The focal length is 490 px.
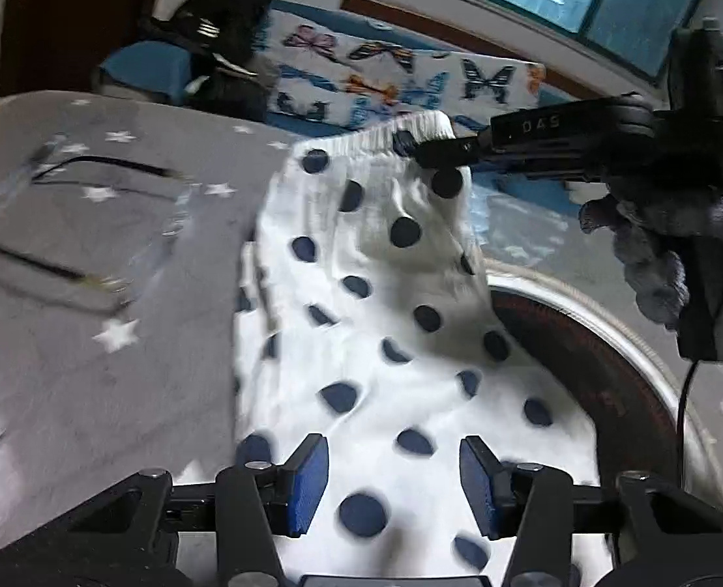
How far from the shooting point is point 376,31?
1.681m

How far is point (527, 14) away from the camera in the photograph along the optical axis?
2300 millimetres

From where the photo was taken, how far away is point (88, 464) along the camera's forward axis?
17.1 centimetres

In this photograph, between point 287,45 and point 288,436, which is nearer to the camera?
point 288,436

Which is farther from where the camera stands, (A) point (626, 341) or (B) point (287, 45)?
(B) point (287, 45)

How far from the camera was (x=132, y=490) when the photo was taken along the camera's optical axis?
0.277 ft

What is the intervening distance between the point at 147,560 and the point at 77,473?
14.0 cm

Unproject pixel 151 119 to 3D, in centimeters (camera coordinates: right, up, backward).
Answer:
(-22.5, 18.7, -46.1)

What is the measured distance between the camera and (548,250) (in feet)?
1.582

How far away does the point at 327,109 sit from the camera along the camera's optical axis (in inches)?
62.04

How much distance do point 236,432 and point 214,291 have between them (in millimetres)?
101

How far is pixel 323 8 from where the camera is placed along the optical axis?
1792 mm

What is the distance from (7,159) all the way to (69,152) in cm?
6.1

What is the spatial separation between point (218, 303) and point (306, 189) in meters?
0.108

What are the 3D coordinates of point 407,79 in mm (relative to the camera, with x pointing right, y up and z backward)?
(161, 810, -1705)

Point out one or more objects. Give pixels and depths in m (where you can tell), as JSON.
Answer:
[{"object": "clear hanger", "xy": [86, 223]}, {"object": "grey star-patterned cover", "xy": [86, 392], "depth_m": 0.198}]

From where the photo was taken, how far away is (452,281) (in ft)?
1.060
